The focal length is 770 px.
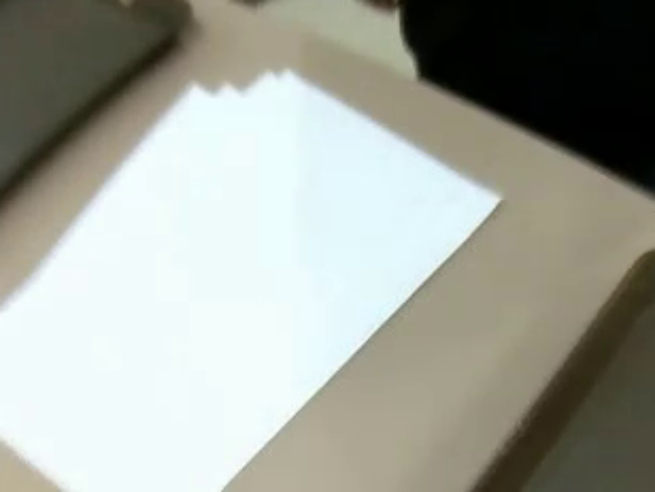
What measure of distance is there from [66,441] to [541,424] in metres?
0.29

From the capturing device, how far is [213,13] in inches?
26.34

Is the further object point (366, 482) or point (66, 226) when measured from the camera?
point (66, 226)

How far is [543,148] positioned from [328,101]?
16.5 cm

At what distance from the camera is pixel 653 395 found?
1.333ft

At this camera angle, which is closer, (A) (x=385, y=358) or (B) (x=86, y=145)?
(A) (x=385, y=358)

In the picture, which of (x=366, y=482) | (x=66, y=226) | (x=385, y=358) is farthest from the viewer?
(x=66, y=226)

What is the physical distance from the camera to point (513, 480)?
38.4 centimetres

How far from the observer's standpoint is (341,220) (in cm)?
51.4

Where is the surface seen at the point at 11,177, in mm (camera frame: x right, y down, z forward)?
(-248, -59, 571)

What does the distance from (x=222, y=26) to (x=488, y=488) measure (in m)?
0.46

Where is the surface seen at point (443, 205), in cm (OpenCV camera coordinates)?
(7.7, -2.8, 51.0)

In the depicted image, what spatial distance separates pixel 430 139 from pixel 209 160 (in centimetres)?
16.1

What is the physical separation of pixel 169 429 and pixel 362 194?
0.20 meters

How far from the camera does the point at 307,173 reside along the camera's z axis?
54.2cm

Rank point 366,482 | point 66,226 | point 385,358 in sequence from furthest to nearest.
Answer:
point 66,226, point 385,358, point 366,482

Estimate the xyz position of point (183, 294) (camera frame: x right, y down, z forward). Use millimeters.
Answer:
(-95, 31, 500)

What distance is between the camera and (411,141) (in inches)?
21.49

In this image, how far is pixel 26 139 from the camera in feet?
2.00

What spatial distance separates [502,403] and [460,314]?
64 mm

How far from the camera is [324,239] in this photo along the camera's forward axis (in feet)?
1.67

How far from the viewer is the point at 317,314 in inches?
18.74
